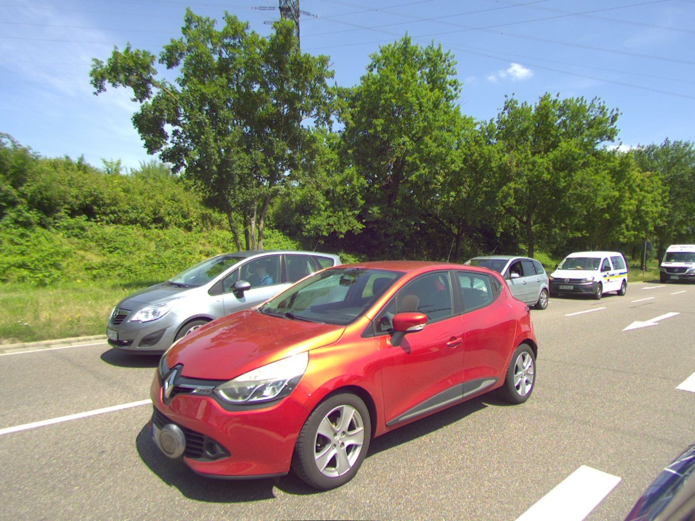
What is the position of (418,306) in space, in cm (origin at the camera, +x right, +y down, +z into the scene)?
(67, 42, 415)

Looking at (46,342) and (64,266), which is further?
(64,266)

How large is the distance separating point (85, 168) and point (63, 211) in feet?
14.2

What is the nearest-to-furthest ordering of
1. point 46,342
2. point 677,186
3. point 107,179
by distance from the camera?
1. point 46,342
2. point 107,179
3. point 677,186

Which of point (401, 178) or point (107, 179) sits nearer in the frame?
point (107, 179)

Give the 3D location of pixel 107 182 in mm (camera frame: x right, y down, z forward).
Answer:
(-12590, -3941, 22026)

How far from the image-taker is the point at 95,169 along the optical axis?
75.1 feet

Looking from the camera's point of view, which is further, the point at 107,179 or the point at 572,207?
the point at 572,207

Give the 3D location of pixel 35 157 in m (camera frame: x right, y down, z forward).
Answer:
(-12.73, -4.03, 17.04)

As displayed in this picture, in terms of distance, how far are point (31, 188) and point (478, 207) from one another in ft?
82.6

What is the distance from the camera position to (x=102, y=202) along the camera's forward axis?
64.5 feet

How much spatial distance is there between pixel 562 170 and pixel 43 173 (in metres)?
24.0

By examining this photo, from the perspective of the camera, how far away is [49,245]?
1521cm

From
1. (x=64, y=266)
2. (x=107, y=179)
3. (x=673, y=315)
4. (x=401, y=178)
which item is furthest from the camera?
(x=401, y=178)

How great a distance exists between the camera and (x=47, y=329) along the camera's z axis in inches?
293

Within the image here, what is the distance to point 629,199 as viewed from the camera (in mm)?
30345

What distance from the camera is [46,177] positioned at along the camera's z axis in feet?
55.7

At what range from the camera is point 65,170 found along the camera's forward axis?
68.1ft

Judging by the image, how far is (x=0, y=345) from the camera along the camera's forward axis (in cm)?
677

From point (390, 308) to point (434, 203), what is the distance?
32441 millimetres

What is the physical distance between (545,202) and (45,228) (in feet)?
85.9

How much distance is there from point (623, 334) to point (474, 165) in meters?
19.3

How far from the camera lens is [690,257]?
30.0 meters
